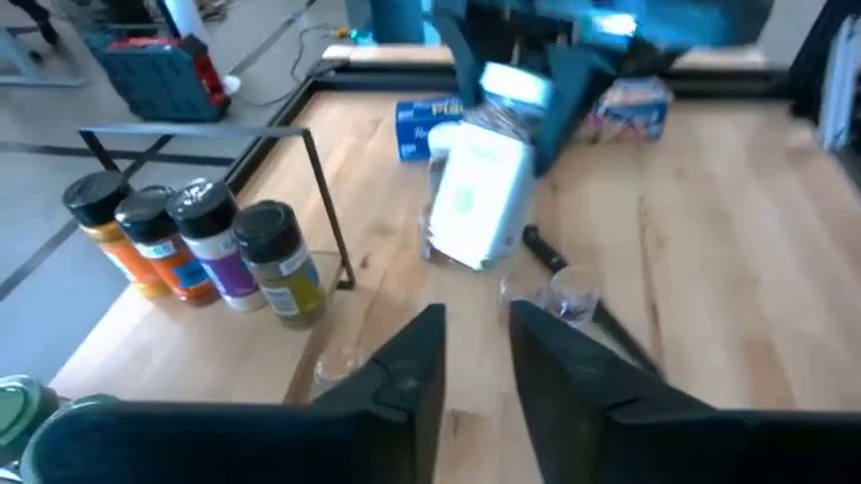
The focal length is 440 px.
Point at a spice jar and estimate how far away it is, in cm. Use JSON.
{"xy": [141, 215], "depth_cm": 31.1}
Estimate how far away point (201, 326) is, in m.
0.366
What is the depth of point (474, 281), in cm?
43.5
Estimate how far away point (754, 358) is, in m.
0.356
